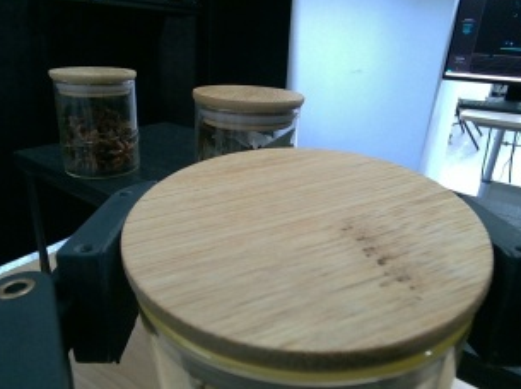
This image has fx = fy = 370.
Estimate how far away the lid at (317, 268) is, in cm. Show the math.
True size ≈ 6.7 cm
Edge pixels: (123, 268), (492, 268)
Size in the image = 492 - 123 = 369 px
Depth = focal length · true size / size in the image = 370 · 6.7 / 369 = 6.7 cm
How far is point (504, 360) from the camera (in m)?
0.078
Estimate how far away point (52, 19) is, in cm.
115.2
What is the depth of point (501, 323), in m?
0.075
